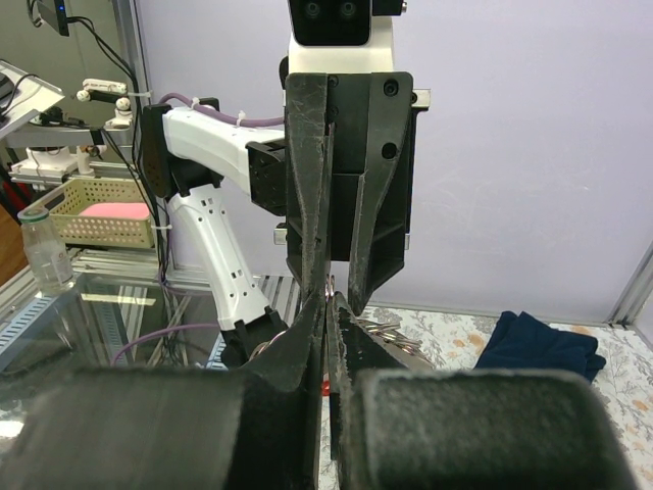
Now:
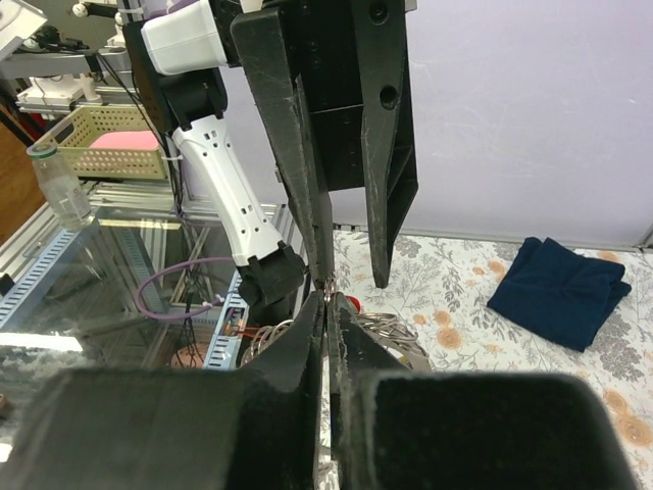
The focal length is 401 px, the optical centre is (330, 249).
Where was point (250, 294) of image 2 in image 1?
[234, 359]
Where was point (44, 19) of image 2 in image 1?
[61, 96]
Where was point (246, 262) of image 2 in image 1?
[232, 326]
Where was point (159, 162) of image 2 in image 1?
[147, 232]
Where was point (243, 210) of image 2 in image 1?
[233, 274]
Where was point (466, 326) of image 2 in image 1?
hidden
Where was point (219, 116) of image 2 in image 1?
[217, 186]
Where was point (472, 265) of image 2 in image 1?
[453, 338]
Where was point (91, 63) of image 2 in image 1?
[95, 137]
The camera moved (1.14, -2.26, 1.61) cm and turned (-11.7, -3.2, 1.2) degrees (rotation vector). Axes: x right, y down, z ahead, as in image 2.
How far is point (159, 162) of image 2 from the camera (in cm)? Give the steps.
In image 1: (147, 232)
Lens distortion: small
Without the rotation = (147, 232) rotated by (11.7, 3.2, -1.2) degrees = (167, 153)
Shift in y = 153 - 162 = -9 px, too small to triangulate
Estimated depth: about 89.4 cm
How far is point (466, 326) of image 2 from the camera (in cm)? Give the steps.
In image 1: hidden, so can't triangulate
Estimated depth: about 65.5 cm
